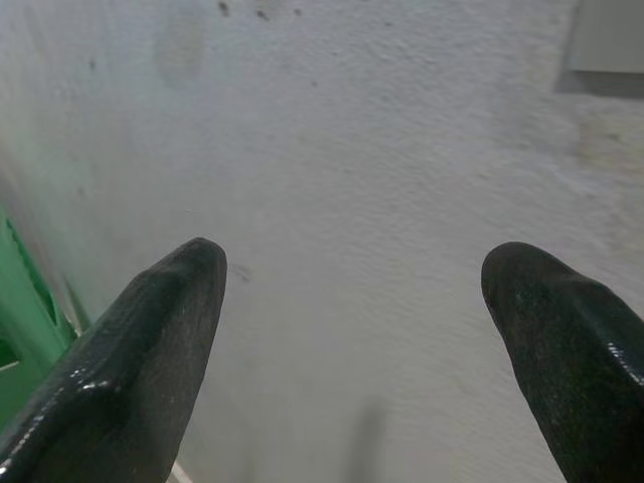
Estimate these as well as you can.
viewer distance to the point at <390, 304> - 23.4 cm
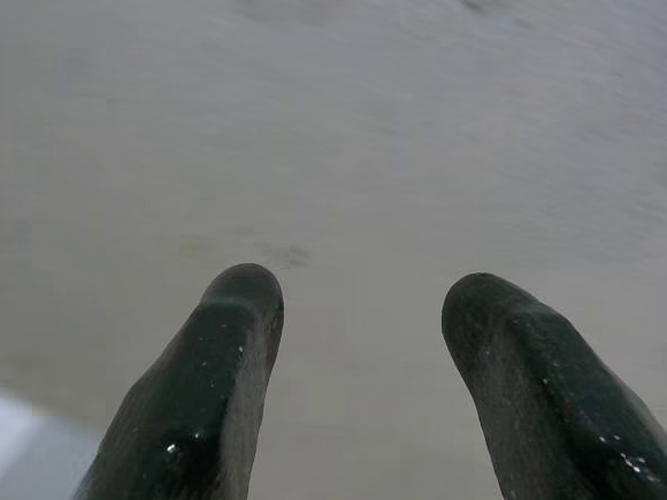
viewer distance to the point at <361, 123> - 27.5 cm
